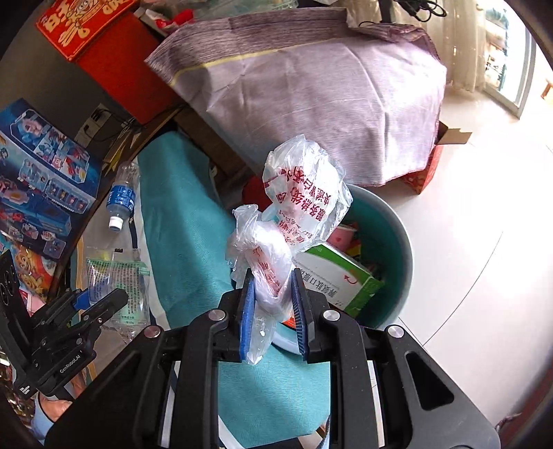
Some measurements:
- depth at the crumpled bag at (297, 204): 11 cm
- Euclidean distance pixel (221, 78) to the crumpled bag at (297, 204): 45 cm
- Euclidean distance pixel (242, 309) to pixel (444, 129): 67 cm
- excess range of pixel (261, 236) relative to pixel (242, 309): 3 cm
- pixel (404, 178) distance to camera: 65 cm
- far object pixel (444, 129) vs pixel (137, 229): pixel (444, 129)
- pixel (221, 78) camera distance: 40 cm
